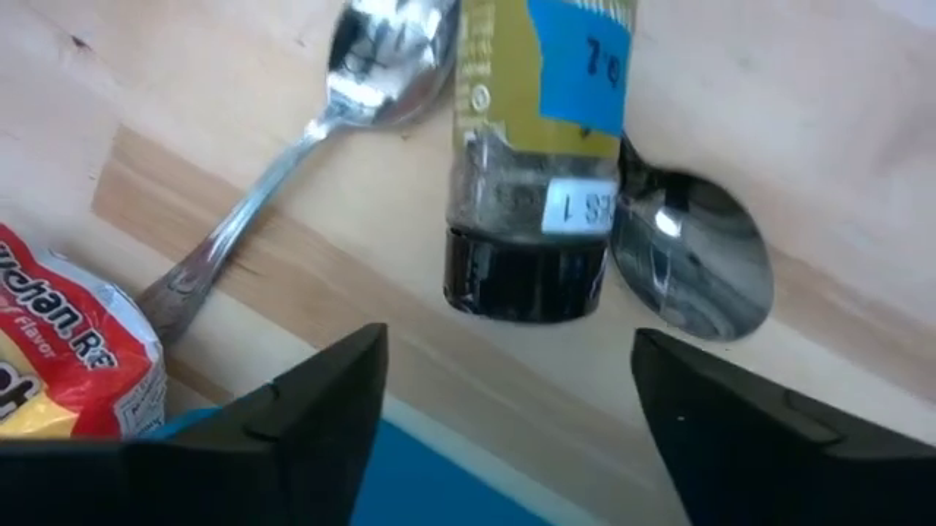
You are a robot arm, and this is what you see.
For the packet near x=82, y=367, the stationary target, which direction must the spoon near x=688, y=243 be moved horizontally in the image? -> left
To place the spoon near x=688, y=243 at the packet near x=82, y=367, would a person move it down or up in the picture? -> down
